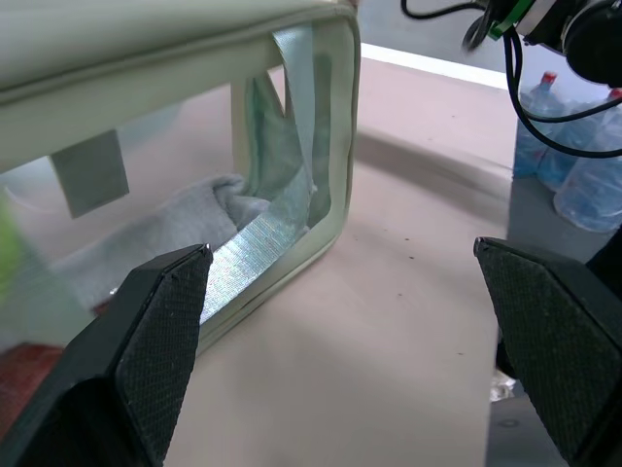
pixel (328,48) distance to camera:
19.6 cm
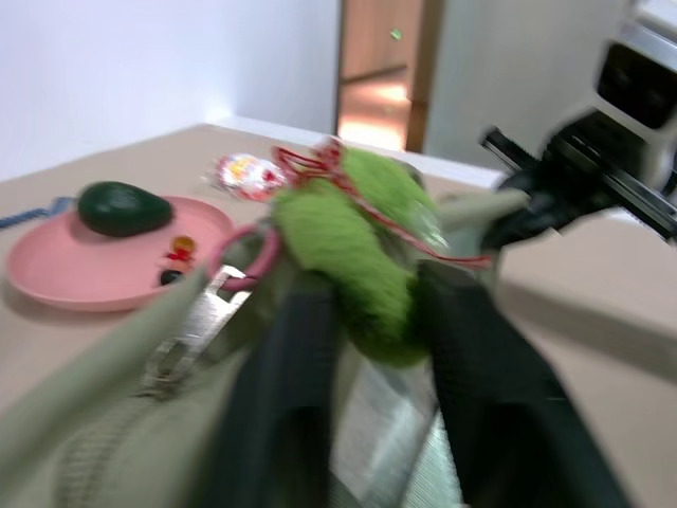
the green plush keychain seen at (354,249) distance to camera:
9.4 cm
